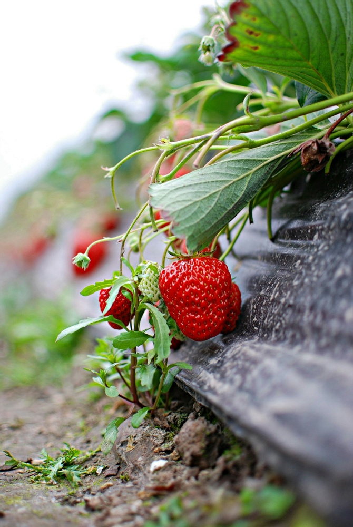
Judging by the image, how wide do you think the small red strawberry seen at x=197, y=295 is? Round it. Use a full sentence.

The estimated width of the small red strawberry seen at x=197, y=295 is 3 centimeters.

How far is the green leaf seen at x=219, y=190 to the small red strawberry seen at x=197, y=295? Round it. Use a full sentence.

A straight line from the green leaf seen at x=219, y=190 to the small red strawberry seen at x=197, y=295 would be 5 centimeters long.

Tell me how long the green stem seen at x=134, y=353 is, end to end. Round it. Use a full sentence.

The maximum extent of the green stem seen at x=134, y=353 is roughly 6 centimeters.

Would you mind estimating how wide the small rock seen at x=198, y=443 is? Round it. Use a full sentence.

The width of the small rock seen at x=198, y=443 is 2 centimeters.

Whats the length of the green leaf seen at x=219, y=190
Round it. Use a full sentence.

Along its longest axis, the green leaf seen at x=219, y=190 measures 8 centimeters.

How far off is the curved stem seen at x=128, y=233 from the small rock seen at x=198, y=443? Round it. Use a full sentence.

Going straight from the small rock seen at x=198, y=443 to the curved stem seen at x=128, y=233 covers 10 centimeters.

